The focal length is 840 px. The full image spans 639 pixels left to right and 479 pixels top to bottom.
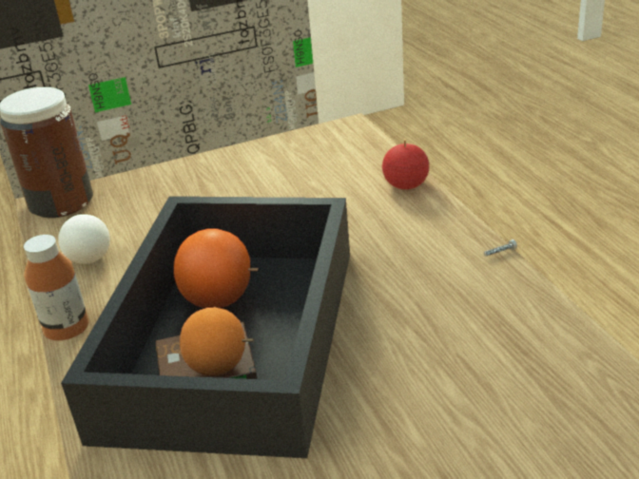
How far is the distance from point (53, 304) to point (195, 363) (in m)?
0.198

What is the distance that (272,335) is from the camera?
0.836 meters

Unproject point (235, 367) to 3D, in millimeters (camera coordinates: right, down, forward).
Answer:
(-76, 116, 760)

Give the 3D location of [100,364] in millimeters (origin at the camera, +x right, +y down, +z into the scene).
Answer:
(-192, 109, 738)

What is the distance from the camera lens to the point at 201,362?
0.720 meters

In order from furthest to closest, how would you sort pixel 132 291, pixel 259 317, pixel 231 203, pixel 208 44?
pixel 208 44 → pixel 231 203 → pixel 259 317 → pixel 132 291

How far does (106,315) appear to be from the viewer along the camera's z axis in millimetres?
768

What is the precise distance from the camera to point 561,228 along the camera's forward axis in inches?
96.81

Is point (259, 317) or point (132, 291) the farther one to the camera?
point (259, 317)

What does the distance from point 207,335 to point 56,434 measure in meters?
1.364

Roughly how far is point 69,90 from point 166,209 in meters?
0.488

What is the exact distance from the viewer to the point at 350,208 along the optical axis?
1031 mm

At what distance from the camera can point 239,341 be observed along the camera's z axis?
732mm

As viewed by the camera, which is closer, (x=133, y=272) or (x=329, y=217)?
(x=133, y=272)

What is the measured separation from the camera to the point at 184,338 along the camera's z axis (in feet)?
2.380

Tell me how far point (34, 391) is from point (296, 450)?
1532 millimetres

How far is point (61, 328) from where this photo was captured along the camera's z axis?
85.4cm
